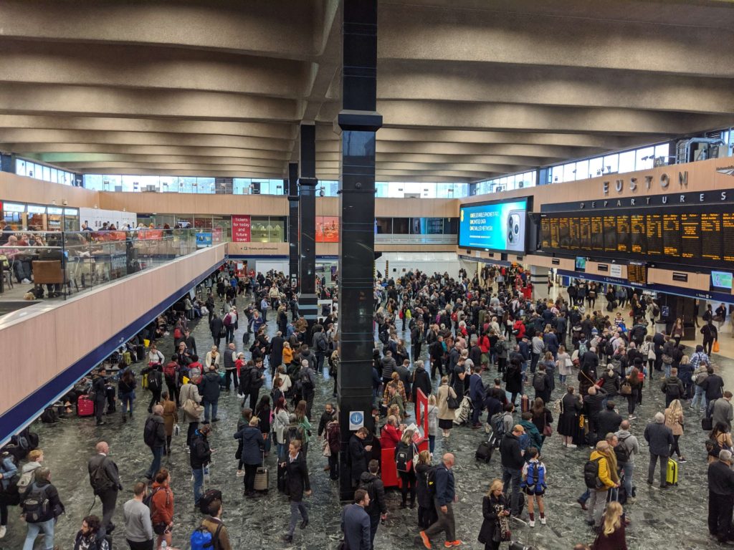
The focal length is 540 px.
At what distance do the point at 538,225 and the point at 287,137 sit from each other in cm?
1318

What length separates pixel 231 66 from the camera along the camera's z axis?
1312 centimetres

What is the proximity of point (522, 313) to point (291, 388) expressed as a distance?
11690 mm

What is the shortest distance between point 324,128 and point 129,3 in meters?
11.4

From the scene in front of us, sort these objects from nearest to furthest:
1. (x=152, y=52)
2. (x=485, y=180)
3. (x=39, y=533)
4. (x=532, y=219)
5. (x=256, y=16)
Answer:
(x=39, y=533)
(x=256, y=16)
(x=152, y=52)
(x=532, y=219)
(x=485, y=180)

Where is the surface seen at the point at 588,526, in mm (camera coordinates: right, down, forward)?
(3152, 3581, 7633)

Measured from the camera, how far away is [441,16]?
10.8m

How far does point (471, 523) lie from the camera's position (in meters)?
7.71

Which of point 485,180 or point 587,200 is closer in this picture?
point 587,200

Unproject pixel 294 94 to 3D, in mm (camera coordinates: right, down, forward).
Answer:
(-1880, -4705, 13977)

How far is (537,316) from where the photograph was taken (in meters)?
17.7

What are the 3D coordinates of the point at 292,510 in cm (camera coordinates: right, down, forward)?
(-101, 320, 725)

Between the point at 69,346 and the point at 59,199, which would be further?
the point at 59,199

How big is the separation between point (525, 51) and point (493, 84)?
364cm

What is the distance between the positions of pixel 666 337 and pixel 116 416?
15320mm

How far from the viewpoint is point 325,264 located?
40.2m

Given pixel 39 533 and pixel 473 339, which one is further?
pixel 473 339

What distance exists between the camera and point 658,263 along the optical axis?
18.2 metres

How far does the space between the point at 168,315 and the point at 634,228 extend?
63.2ft

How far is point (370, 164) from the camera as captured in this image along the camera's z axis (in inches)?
352

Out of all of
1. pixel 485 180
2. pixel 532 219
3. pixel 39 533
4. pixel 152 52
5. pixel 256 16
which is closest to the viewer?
pixel 39 533

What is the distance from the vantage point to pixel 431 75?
1438cm

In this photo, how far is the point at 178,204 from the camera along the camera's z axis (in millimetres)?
39312
